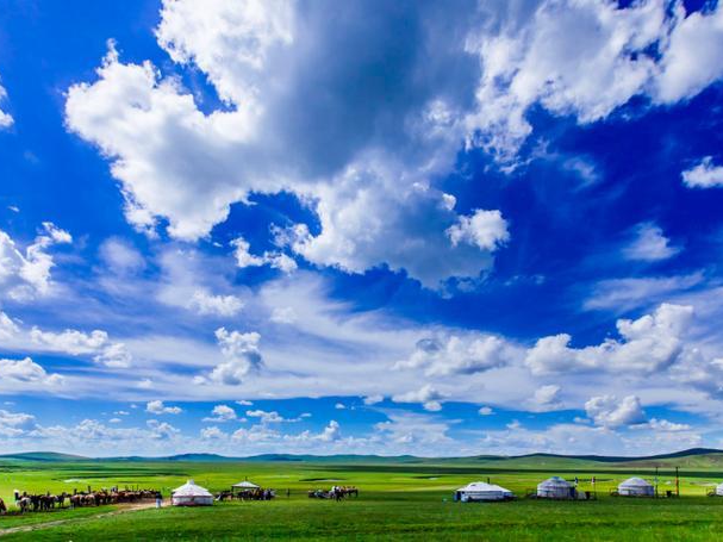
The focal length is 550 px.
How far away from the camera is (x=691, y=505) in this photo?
77.3m

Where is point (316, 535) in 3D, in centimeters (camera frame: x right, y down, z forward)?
(-363, 2131, 4417)

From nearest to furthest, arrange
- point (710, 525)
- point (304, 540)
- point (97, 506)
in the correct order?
point (304, 540), point (710, 525), point (97, 506)

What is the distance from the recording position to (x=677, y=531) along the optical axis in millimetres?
45403

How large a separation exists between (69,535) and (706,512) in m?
67.1

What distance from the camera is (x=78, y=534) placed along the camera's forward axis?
4466 centimetres

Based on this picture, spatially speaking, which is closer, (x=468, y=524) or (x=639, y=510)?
(x=468, y=524)

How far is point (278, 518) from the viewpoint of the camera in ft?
188

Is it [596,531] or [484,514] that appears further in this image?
[484,514]

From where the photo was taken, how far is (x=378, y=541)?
133 ft

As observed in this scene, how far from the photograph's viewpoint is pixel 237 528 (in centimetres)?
4910

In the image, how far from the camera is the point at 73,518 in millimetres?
58903

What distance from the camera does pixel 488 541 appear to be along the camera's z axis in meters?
40.6

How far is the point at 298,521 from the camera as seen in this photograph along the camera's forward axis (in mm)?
54746

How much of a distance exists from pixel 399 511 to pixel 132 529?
3066 cm

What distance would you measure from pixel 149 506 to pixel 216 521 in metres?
26.8

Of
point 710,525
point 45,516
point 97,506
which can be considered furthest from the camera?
point 97,506

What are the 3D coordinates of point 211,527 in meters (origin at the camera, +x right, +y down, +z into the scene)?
(-13.58, 23.24, 49.80)

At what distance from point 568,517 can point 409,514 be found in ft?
56.0

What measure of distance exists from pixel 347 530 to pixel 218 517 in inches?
743

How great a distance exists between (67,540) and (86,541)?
1.78 metres

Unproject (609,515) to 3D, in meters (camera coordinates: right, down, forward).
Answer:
(27.32, 26.98, 60.30)
